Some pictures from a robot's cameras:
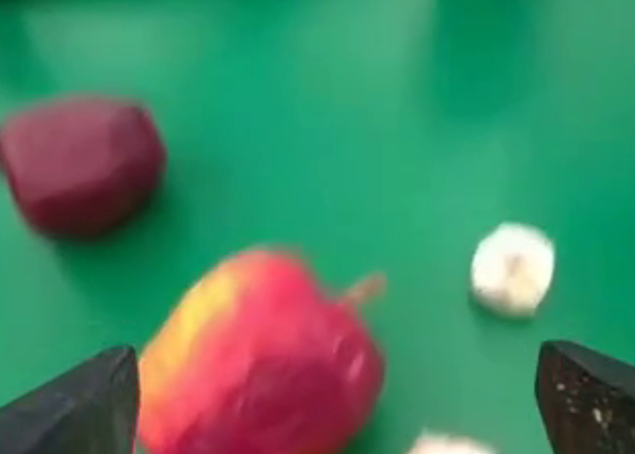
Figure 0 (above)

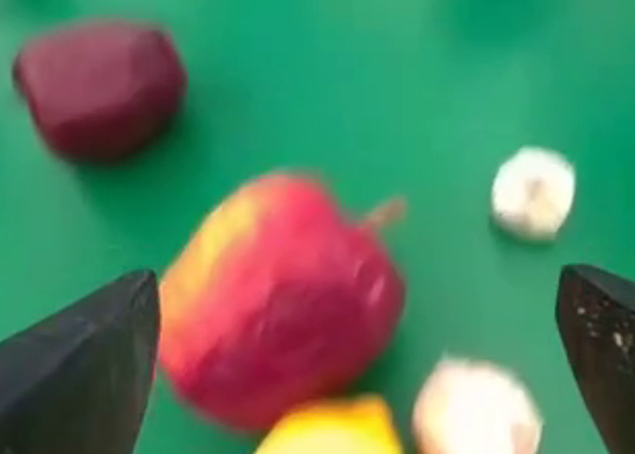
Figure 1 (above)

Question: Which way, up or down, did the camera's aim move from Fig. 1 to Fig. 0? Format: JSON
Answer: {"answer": "up"}

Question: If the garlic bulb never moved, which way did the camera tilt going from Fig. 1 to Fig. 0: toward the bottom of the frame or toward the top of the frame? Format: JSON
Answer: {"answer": "toward the top of the frame"}

